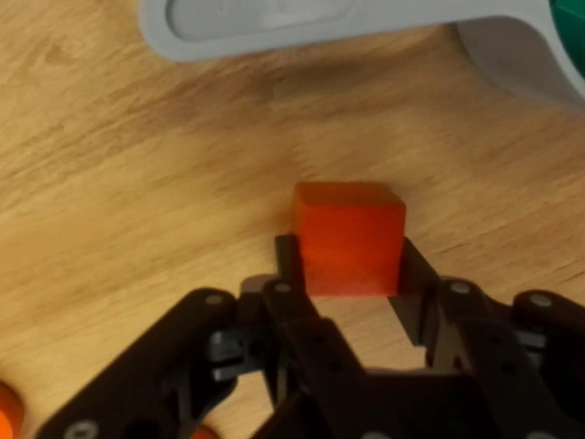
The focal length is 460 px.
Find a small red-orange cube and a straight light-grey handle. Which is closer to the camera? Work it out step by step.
Small red-orange cube: at (350, 242), depth ≈ 15.0 cm
Straight light-grey handle: at (256, 11), depth ≈ 10.0 cm
Compare the depths: 10.0 < 15.0
Answer: straight light-grey handle
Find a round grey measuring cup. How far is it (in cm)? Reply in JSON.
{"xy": [515, 58], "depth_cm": 12.1}
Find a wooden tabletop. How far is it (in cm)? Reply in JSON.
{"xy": [59, 172], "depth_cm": 16.4}
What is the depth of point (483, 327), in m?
0.10
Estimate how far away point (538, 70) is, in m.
0.11
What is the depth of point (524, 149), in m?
0.17
